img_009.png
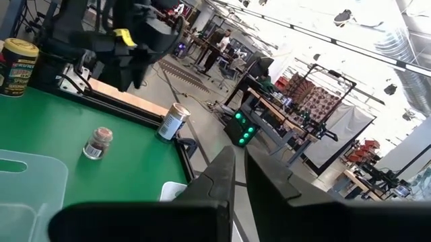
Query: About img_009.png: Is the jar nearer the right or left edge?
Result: Left.
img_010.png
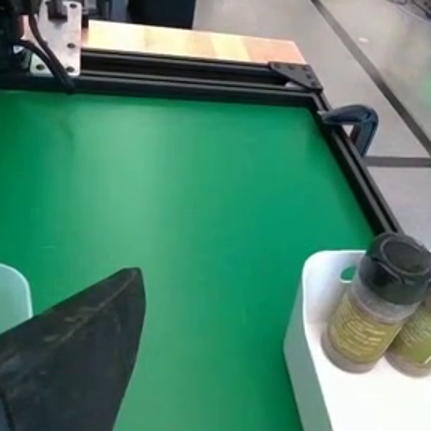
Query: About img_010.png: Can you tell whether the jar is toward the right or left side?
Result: Right.
